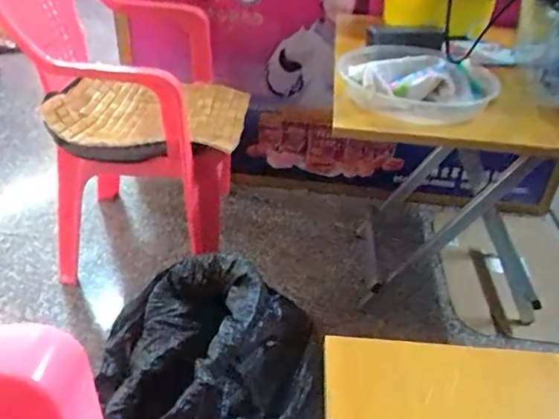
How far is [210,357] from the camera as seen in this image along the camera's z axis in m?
0.632

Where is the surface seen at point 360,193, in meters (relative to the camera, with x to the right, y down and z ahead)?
(0.231, -0.045, 1.474)

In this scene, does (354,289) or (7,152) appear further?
(7,152)

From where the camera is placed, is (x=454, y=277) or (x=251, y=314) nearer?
(x=251, y=314)

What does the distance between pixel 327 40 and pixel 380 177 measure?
404 millimetres

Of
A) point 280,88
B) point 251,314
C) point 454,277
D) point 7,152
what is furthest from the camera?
point 7,152

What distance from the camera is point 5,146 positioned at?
1635mm

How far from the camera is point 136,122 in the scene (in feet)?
3.573

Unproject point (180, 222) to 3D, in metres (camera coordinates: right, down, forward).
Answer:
(-0.267, 0.035, 1.397)

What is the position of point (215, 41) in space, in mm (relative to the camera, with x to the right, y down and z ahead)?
(-171, -445, 1376)

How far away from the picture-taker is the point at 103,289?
3.831 feet

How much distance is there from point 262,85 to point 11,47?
1.574 m

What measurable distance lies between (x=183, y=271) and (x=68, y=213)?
1.280ft

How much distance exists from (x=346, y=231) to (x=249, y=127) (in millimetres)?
396

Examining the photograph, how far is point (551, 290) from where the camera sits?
132.1 cm

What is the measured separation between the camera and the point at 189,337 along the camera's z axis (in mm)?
756

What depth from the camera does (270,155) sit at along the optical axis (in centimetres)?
143.9

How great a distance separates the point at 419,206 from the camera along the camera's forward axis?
4.881 ft

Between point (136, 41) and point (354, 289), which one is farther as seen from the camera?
point (136, 41)

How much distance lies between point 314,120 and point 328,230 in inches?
11.36

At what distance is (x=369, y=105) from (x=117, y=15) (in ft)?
2.729

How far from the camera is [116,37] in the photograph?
4.422 feet

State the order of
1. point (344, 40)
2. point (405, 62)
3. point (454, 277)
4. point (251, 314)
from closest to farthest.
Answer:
point (251, 314) → point (405, 62) → point (344, 40) → point (454, 277)
